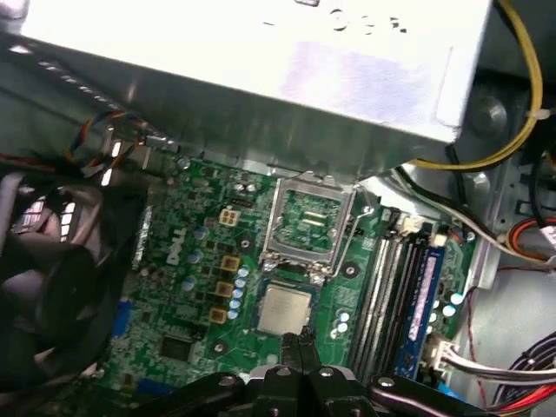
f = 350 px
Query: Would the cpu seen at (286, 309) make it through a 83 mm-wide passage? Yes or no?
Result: Yes.
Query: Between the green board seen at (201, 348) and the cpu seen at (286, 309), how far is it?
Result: Roughly 66 mm.
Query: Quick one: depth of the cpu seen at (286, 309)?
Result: Roughly 235 mm.
